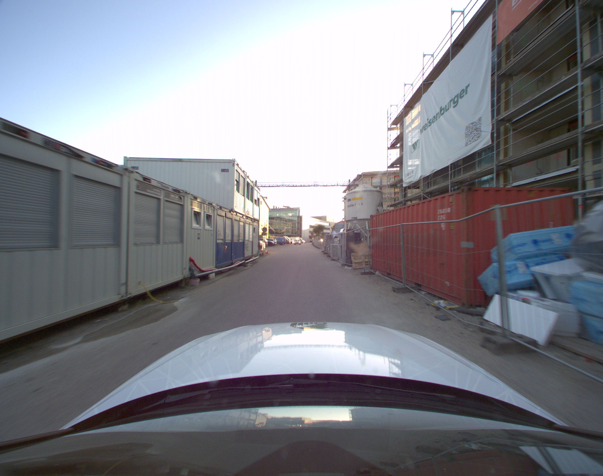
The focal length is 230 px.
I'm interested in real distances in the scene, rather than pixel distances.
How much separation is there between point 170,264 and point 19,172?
3.80m

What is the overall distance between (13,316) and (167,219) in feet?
12.4

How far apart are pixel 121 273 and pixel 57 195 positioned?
1.87 metres

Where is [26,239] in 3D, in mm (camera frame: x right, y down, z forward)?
(-3852, 45, 3114)

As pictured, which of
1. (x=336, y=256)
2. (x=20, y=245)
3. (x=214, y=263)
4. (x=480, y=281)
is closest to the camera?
(x=20, y=245)

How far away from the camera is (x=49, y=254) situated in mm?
3406

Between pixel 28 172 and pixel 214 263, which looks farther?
pixel 214 263

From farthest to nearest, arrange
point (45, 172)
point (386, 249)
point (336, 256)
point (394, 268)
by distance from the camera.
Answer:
point (336, 256)
point (386, 249)
point (394, 268)
point (45, 172)

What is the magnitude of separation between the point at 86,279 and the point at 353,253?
10.4 metres

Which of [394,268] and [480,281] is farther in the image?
[394,268]

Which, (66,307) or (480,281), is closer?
(66,307)

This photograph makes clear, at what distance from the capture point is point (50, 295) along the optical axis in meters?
3.40

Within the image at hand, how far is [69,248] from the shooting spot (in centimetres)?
373

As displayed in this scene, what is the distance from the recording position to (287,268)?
13.3 meters

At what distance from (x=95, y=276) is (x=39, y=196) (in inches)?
61.4

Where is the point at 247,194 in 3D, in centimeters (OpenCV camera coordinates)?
(-397, -285, 1534)

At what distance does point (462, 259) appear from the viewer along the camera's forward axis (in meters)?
4.96

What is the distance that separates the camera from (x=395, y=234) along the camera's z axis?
26.4ft

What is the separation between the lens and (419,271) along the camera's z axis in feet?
21.2

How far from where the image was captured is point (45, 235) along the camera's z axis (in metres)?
3.36

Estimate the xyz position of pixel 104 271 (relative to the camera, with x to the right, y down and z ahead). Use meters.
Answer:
(-3.84, 0.65, 4.30)

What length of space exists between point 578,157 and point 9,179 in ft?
56.1

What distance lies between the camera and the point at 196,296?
6.62m
